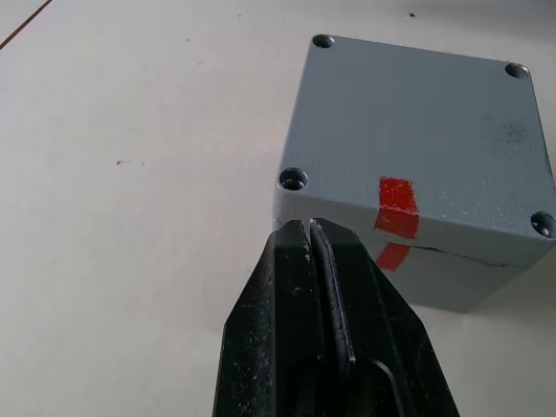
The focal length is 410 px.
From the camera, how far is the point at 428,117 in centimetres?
12.8

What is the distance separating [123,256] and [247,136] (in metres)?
0.077

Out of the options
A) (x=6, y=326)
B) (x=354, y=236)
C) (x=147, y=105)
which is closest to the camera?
(x=354, y=236)

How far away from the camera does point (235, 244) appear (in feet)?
0.531

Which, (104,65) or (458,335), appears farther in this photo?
(104,65)

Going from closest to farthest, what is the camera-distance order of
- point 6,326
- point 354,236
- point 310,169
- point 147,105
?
point 354,236 < point 310,169 < point 6,326 < point 147,105

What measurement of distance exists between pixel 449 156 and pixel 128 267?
0.387ft

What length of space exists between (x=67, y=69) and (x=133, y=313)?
14.4cm

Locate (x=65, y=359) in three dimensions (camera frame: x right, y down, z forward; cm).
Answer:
(-7.0, 5.0, 13.4)

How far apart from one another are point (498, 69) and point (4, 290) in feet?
0.625

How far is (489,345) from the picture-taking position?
0.463 feet

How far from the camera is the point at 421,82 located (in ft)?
0.448

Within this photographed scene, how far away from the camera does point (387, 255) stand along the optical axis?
12.5cm

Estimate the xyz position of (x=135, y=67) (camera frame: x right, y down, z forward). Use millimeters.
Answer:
(-76, -75, 217)

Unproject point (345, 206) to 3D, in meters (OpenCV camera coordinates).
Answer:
(0.018, 0.000, 0.110)

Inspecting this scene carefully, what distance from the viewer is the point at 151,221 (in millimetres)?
166

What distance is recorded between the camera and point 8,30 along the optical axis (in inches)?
8.98

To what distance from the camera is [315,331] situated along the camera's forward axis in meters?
0.062

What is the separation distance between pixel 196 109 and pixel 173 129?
1.7cm

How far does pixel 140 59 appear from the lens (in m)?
0.220

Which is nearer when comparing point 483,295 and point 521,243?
point 521,243

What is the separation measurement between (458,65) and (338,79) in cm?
4.3

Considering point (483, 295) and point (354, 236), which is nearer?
point (354, 236)
